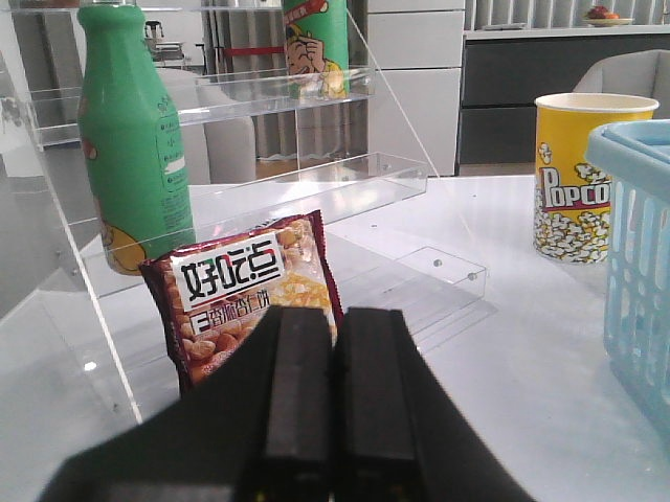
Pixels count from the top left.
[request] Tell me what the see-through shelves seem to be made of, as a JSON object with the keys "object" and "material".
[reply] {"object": "see-through shelves", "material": "clear plastic"}
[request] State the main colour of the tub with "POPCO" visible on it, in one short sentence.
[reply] The tub is mainly yellow.
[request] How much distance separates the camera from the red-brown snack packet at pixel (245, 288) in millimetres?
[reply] 363
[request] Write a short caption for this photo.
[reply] Snacks and a bottle on clear shelves
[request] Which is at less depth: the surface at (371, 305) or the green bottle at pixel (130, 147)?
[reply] green bottle at pixel (130, 147)
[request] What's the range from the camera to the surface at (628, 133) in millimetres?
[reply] 385
